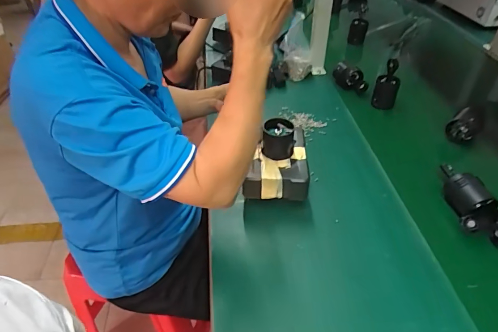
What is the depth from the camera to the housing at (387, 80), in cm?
84.3
